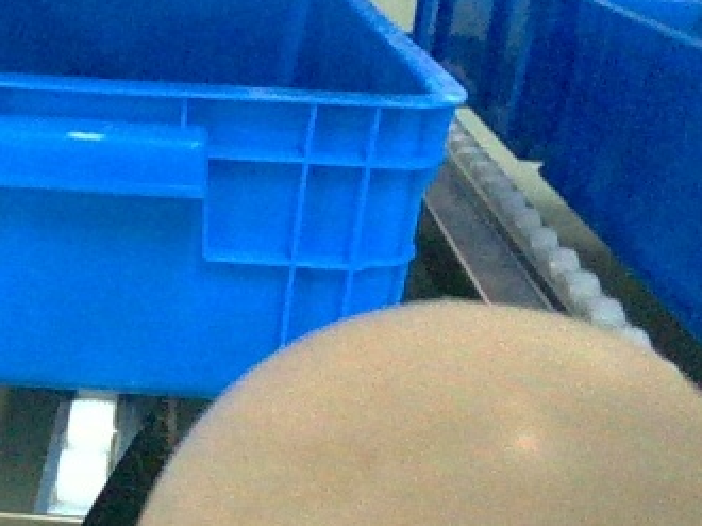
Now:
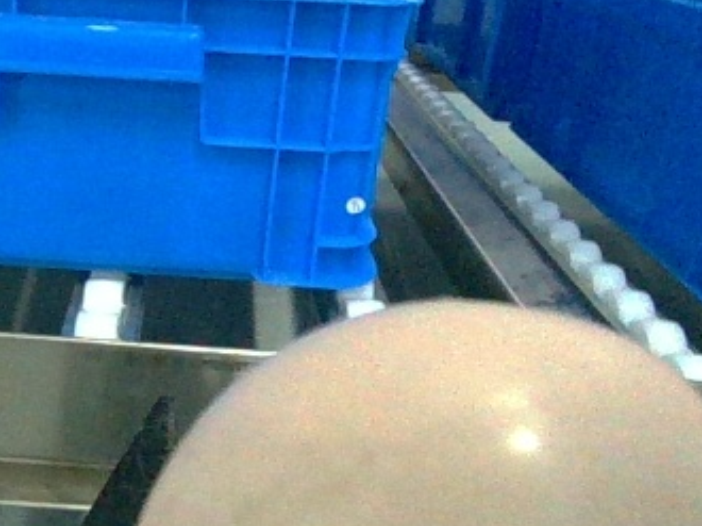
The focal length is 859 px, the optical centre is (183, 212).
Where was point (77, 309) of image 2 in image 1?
[61, 442]
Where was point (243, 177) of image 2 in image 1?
[252, 295]
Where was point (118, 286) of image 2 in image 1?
[108, 407]
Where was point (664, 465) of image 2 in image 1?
on the gripper
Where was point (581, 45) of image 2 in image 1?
[623, 93]
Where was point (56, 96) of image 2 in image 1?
[33, 206]
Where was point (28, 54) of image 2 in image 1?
out of view
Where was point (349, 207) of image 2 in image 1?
hidden
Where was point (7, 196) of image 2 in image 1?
out of view
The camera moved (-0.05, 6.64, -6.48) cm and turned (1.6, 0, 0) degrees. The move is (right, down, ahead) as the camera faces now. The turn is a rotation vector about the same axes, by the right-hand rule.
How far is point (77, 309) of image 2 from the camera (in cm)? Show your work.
In image 1: (61, 442)
Lens distortion: small
Corrected for the turn = (61, 442) rotated by (-1.6, 0, 0) degrees = (60, 468)
Shift in y = 468 − 309 = 159 px
Pixels from centre = 468 − 212 = 256 px
Depth = (focal length × move down − pixels from centre × move ahead) / shift = (859 × 6.64 − 256 × (-6.48)) / 159 = (5703.76 − (-1658.88)) / 159 = 7362.64 / 159 = 46.3 cm
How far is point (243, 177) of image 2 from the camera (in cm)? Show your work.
In image 1: (252, 295)
Lens distortion: small
Corrected for the turn = (252, 295) rotated by (-1.6, 0, 0) degrees = (252, 319)
Shift in y = 319 − 177 = 142 px
Pixels from centre = 319 − 212 = 107 px
Depth = (focal length × move down − pixels from centre × move ahead) / shift = (859 × 6.64 − 107 × (-6.48)) / 142 = (5703.76 − (-693.36)) / 142 = 6397.12 / 142 = 45.1 cm
